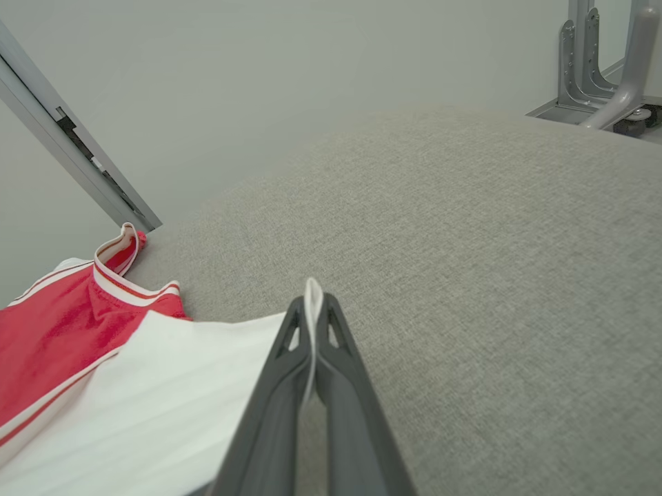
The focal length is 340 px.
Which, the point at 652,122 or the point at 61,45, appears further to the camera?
the point at 652,122

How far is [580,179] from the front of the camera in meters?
0.203

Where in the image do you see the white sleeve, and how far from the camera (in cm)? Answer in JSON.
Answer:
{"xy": [192, 386], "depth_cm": 15.6}

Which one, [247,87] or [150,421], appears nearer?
[150,421]

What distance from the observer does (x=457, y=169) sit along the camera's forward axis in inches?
9.69

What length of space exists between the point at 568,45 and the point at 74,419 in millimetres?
1090

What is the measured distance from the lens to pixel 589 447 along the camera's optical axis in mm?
105

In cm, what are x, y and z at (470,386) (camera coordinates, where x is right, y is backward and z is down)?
(5.3, -12.9, 5.3)

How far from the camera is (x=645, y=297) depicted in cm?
13.8

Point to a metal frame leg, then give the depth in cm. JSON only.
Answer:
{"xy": [639, 56], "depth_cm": 71.3}

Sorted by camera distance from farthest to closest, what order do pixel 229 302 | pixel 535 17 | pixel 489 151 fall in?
pixel 535 17 → pixel 489 151 → pixel 229 302

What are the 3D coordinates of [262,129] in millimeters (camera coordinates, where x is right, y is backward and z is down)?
(-130, -654, -224)

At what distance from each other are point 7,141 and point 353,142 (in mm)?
547

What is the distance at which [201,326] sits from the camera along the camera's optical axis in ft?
0.596

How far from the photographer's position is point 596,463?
0.101m

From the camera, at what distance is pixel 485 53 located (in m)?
0.759

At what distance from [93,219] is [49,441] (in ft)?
1.793

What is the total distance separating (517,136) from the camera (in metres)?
0.262

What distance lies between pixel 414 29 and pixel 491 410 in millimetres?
736
